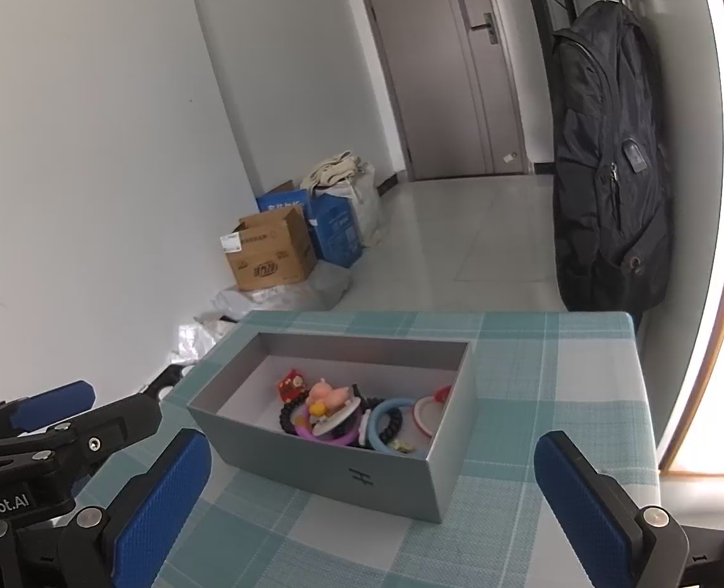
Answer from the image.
Less than 100 cm from the camera: is that where pixel <478, 93> is?
Answer:
Nope.
Depth-wise, how much farther is pixel <278, 230> than pixel <324, 376>, in cm?
Answer:
91.6 cm.
depth from camera for pixel <337, 520>
I need it in cm.
Answer:
21.1 cm.
Which is farther from the spot the photo was taken from, pixel <703, 322> or pixel <687, 305>?
Answer:
Pixel <687, 305>.
In the actual world, pixel <245, 277> is how far from pixel <278, 230>, in cm?
Answer:
21.7 cm.
Please tell me the depth of pixel <245, 277> as seen from the camera. I need it in cm.
Answer:
131.2 cm.
Taking depth into account, what's the distance between pixel <478, 93> and pixel <337, 520>, in cm?
Answer:
252.1 cm.
